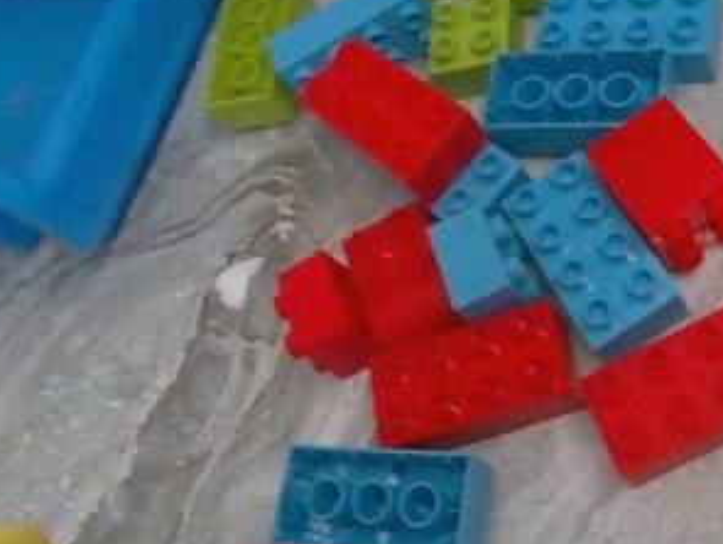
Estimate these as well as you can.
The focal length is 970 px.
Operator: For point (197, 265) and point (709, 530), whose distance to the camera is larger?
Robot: Point (197, 265).
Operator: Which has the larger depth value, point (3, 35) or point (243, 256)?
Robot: Point (3, 35).
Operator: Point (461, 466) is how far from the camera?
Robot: 29.3 cm.
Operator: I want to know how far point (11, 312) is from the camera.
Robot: 43.7 cm.
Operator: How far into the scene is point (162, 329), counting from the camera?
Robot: 39.3 cm.
